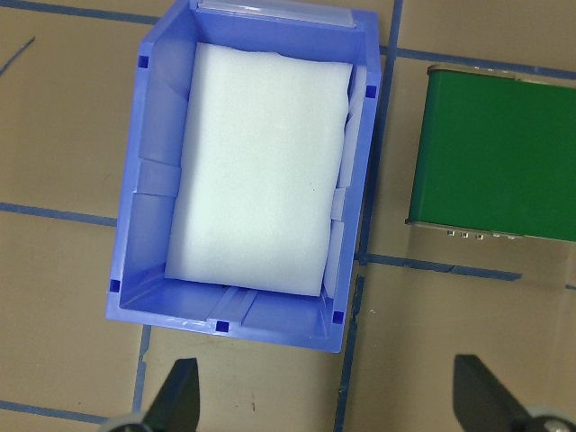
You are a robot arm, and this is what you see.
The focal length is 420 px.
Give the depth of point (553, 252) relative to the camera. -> about 18.5 inches
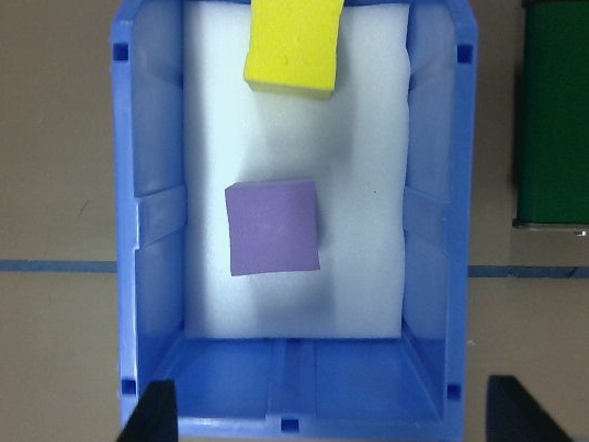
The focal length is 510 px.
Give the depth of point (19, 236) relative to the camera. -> about 17.0 inches
